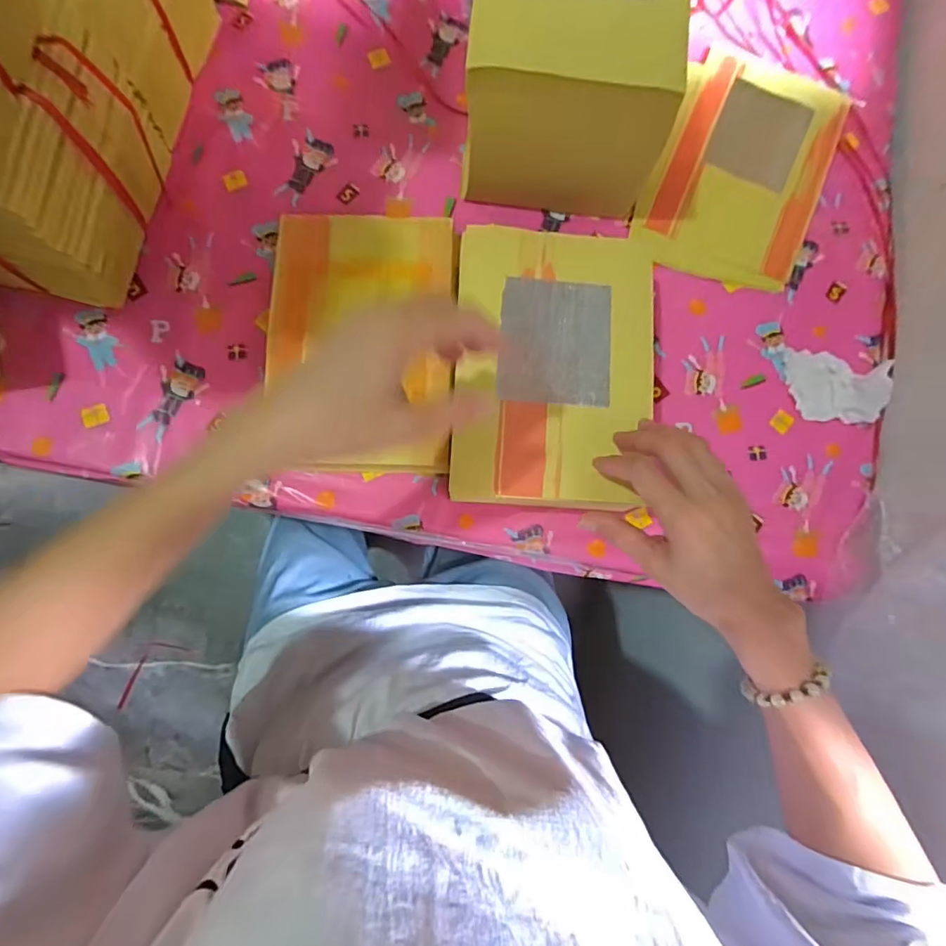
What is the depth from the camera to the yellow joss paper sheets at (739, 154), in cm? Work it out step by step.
Edge pixels: (778, 69), (700, 277)
Actual span across the view ≈ 22.9 cm
Span in pixels = √((778 - 700)² + (277 - 69)²) = 222 px
Focal length ≈ 500 px
Depth = focal length × actual span / span in pixels = 500 × 22.9 / 222 = 51.6 cm
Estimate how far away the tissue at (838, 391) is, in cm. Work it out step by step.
Edge pixels: (784, 383), (891, 392)
Actual span across the view ≈ 10.2 cm
Span in pixels = √((891 - 784)² + (392 - 383)²) = 107 px
Depth = focal length × actual span / span in pixels = 500 × 10.2 / 107 = 47.7 cm
